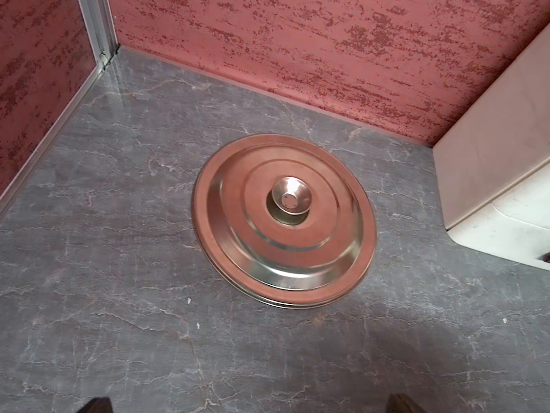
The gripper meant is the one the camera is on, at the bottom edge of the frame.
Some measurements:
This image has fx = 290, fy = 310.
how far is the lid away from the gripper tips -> Approx. 29.4 centimetres
